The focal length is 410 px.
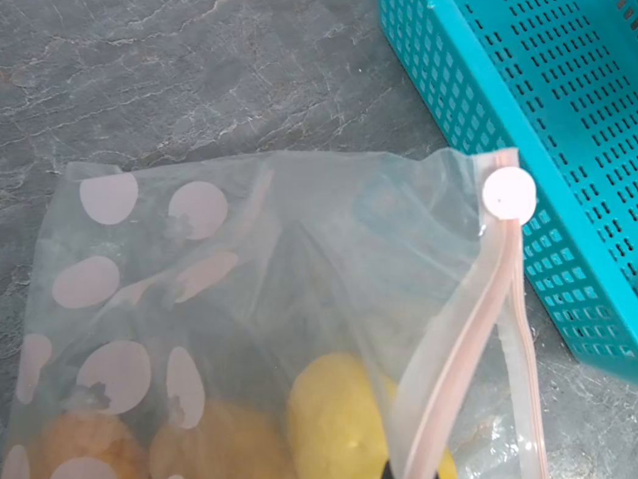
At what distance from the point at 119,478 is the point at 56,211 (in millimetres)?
143

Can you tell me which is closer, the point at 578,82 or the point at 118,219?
the point at 118,219

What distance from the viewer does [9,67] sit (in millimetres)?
289

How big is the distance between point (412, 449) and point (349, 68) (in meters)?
0.270

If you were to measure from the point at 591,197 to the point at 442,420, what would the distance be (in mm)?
272

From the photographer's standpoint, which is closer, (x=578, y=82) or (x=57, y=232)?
(x=57, y=232)

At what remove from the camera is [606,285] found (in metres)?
0.148

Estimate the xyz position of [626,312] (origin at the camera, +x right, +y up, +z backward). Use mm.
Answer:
(126, -28, -145)

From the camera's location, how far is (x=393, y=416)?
7.9 cm

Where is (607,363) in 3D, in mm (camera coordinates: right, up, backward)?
(164, -67, -203)

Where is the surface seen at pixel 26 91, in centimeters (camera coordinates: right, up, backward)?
(-16.4, 8.0, -28.5)

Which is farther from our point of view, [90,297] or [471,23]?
[471,23]

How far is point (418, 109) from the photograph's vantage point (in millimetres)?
290

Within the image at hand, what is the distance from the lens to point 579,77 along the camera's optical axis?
0.984ft

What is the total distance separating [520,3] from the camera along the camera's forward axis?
12.54 inches

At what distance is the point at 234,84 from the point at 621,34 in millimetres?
316

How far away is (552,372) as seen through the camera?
23.7 centimetres

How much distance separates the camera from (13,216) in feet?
0.863

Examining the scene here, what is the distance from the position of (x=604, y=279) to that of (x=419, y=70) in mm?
177

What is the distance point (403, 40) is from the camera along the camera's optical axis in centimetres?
27.2

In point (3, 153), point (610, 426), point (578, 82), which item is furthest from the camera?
point (578, 82)

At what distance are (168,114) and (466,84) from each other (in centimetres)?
18.3

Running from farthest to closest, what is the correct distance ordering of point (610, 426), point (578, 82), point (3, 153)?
point (578, 82) → point (3, 153) → point (610, 426)
